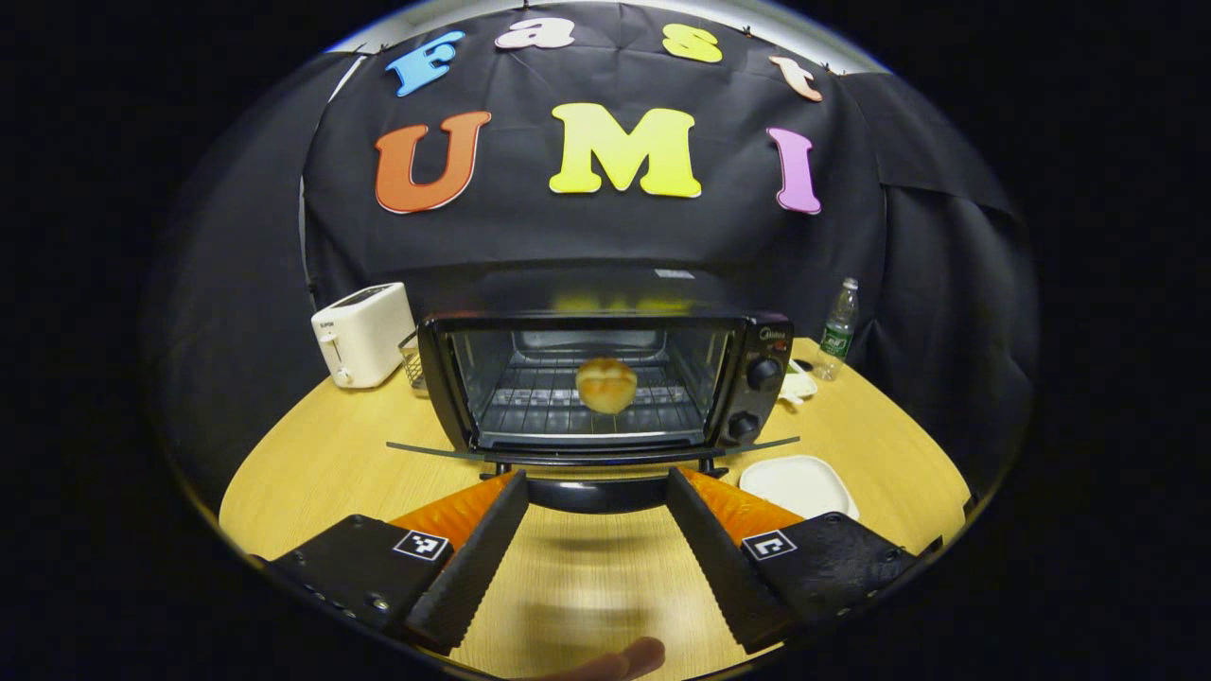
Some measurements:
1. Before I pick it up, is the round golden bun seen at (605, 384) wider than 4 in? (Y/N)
N
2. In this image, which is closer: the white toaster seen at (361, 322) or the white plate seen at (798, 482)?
the white plate
